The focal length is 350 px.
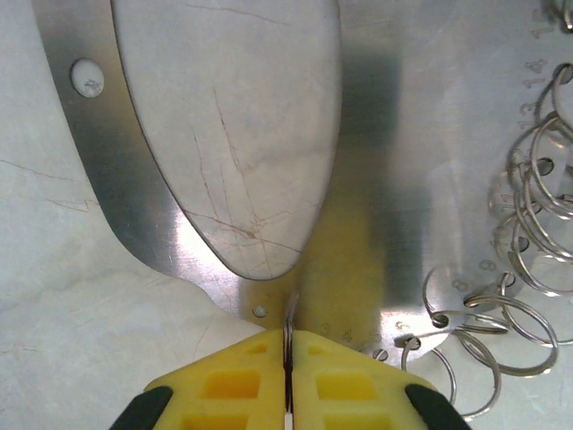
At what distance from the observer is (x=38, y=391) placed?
4.67 inches

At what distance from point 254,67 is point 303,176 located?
0.028 m

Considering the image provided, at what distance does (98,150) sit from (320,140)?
0.057 metres

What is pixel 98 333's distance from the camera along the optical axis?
0.109 meters

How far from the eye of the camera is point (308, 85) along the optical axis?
0.081 m

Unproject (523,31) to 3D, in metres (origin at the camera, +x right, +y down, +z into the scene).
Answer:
(0.050, -0.039, 0.073)

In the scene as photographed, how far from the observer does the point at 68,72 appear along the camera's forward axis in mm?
85

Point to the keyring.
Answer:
(432, 320)

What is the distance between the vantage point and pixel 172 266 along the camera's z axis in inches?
3.88

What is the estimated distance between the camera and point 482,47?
75 mm

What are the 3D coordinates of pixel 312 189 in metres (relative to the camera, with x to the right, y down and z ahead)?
(0.008, -0.007, 0.088)

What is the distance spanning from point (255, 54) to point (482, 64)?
1.96 inches

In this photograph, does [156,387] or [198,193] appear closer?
[156,387]

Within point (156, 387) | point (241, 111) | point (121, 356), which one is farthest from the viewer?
point (121, 356)

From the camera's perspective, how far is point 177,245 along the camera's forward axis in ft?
0.316

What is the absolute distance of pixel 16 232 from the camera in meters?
0.100
